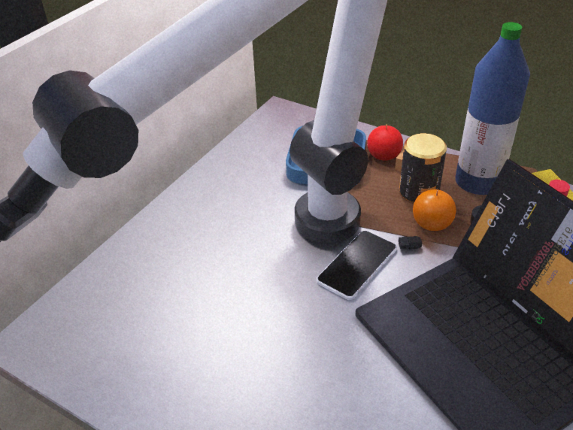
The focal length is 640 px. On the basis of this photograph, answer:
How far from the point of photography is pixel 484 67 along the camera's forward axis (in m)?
1.04

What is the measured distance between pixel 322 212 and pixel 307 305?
17.1 cm

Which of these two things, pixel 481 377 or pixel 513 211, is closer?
pixel 481 377

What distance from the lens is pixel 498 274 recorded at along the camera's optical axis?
982mm

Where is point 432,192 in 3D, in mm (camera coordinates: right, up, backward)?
(250, 38, -1087)

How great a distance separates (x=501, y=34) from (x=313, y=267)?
482mm

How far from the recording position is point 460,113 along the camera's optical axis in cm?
267.6

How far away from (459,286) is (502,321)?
8.7cm

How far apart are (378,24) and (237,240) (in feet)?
1.44

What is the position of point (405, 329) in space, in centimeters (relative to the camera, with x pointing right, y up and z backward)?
(17.7, -17.0, -94.2)

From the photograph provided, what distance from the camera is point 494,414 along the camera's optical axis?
834mm

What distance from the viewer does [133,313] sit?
3.270 feet

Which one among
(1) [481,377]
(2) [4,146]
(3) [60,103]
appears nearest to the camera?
(3) [60,103]

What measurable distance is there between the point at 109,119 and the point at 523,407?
637 millimetres

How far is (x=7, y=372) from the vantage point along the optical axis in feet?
3.02

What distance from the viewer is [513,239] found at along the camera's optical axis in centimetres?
96.0

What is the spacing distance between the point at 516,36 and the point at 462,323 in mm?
458

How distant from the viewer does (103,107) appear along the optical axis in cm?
67.7

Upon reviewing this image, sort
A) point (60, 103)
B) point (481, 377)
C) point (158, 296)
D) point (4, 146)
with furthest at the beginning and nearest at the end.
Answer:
point (158, 296) > point (4, 146) > point (481, 377) > point (60, 103)

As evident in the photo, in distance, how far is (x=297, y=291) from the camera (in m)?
1.02

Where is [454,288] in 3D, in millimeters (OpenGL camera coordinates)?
(264, -115, -999)
